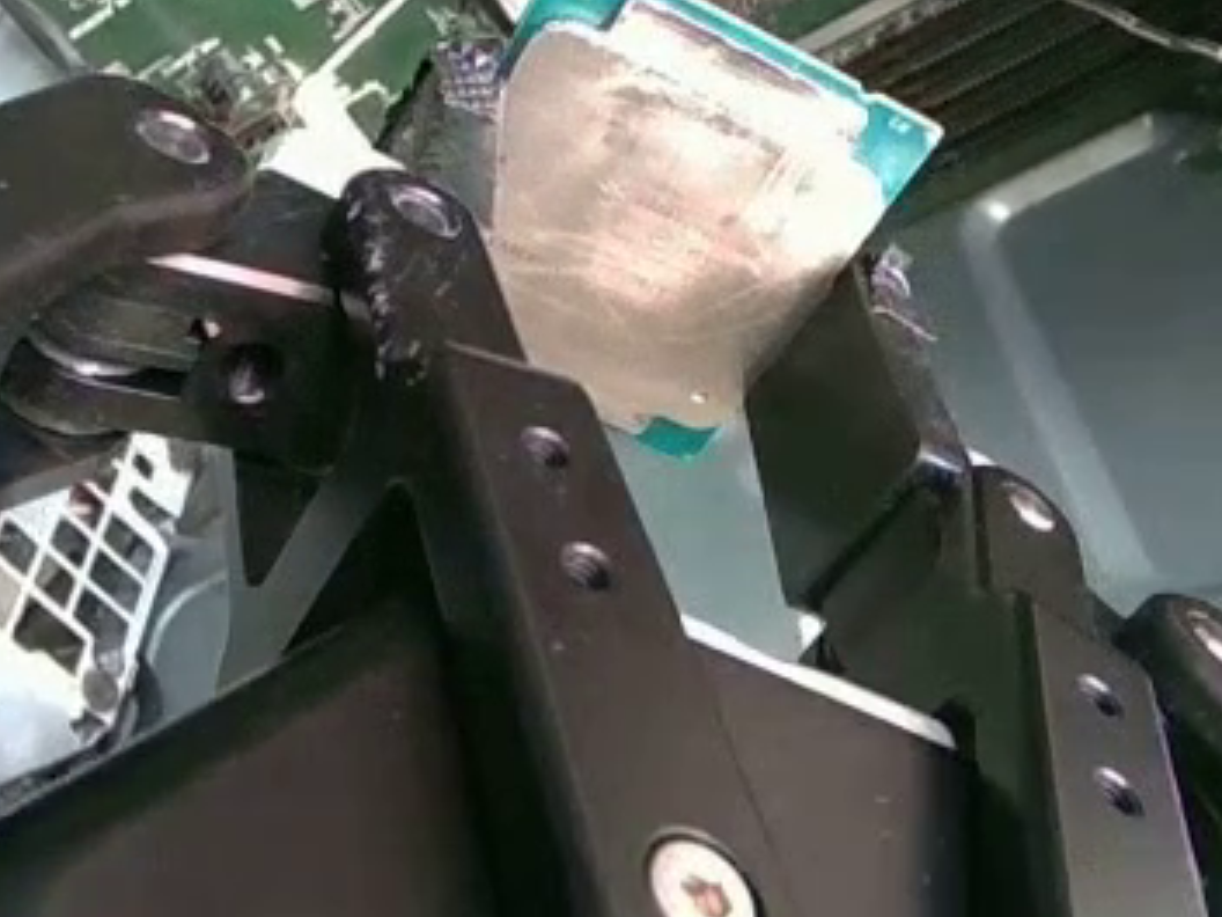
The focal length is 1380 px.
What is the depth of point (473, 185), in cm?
13.2
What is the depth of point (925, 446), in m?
0.126
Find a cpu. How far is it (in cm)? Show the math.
Position in the image: (689, 196)
Edge pixels: (498, 124), (818, 298)
Size in the image = sqrt((818 - 498)^2 + (298 - 124)^2) = 364 px
True size ≈ 4.0 cm
Distance from the camera = focal length * true size / size in the image = 1380 * 4.0 / 364 = 15.2 cm
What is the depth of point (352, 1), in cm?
29.9
